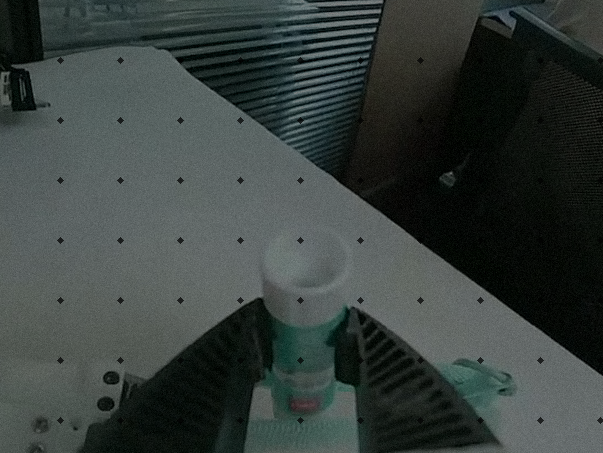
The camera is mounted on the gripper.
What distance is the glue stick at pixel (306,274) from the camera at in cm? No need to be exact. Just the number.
13

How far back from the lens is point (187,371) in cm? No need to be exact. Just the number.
11

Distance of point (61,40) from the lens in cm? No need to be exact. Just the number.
71

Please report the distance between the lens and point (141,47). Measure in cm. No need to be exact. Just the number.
74

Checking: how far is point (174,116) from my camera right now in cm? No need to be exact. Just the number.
63

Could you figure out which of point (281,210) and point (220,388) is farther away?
point (281,210)

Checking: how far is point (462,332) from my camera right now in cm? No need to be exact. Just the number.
47

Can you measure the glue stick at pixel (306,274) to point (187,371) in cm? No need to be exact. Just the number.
4

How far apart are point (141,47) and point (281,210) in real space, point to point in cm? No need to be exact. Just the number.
37

